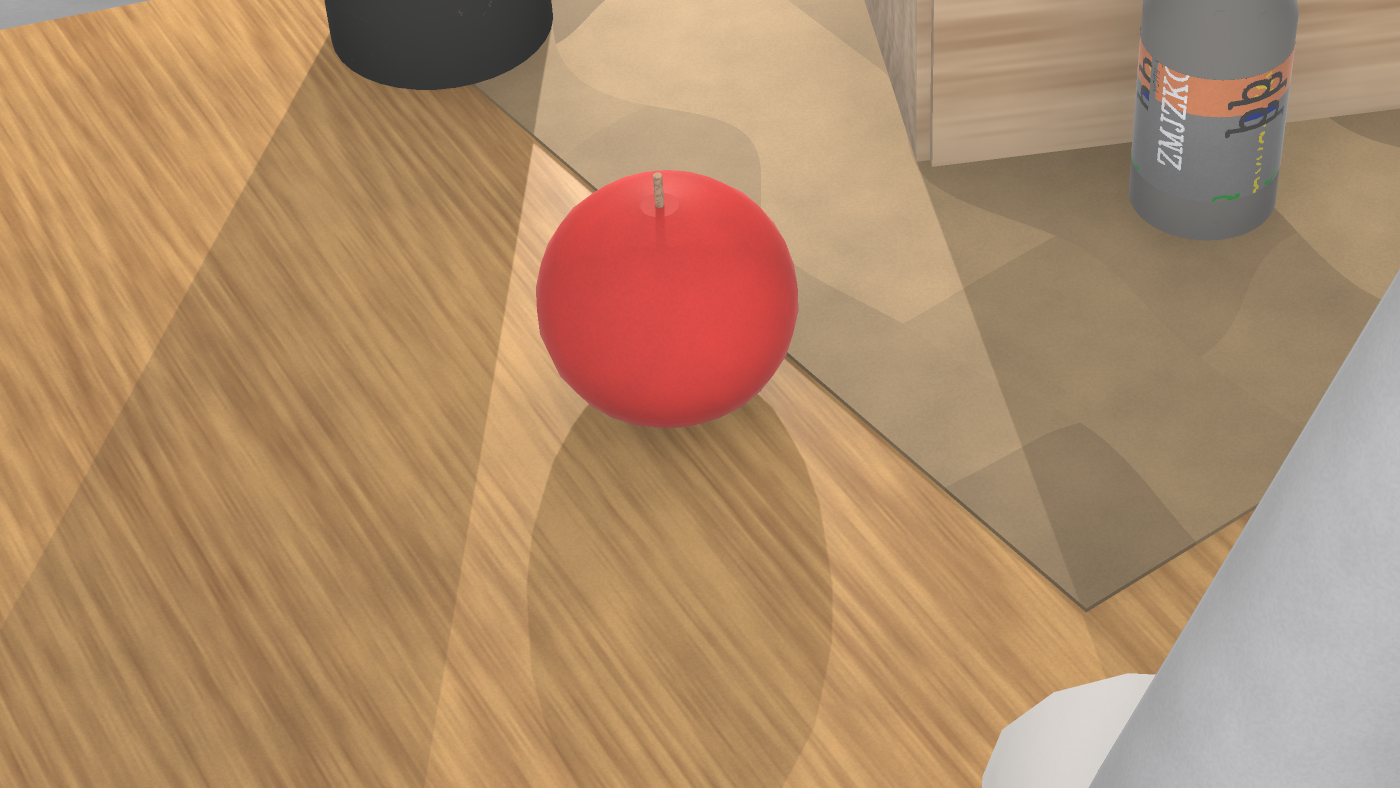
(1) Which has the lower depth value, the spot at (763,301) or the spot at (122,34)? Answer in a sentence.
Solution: The spot at (763,301) is nearer the lens.
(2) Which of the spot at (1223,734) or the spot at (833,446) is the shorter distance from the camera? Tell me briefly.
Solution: Should be the spot at (1223,734).
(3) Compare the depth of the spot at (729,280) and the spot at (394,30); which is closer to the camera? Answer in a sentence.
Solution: The spot at (729,280) is in front.
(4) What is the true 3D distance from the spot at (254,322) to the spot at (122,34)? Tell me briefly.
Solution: ~16.8 cm
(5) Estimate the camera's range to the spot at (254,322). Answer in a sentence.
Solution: That's 79.5 cm.
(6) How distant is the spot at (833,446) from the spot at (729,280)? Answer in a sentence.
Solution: I get 6.4 cm.
